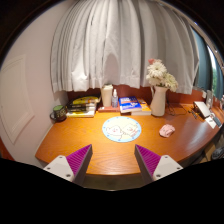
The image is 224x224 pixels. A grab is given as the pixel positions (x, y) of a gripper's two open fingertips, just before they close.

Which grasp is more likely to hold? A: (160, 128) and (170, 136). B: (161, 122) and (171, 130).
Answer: A

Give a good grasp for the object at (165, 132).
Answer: [[161, 127], [172, 135]]

